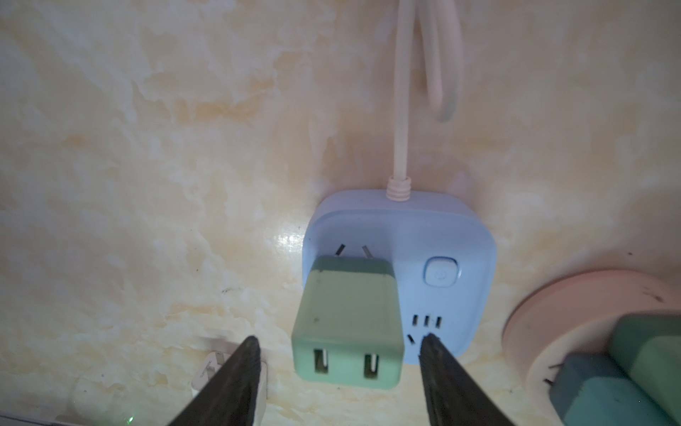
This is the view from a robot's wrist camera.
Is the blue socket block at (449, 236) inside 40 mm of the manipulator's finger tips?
No

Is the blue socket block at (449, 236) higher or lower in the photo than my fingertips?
Higher

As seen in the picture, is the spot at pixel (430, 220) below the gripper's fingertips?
No

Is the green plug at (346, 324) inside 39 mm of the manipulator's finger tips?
Yes

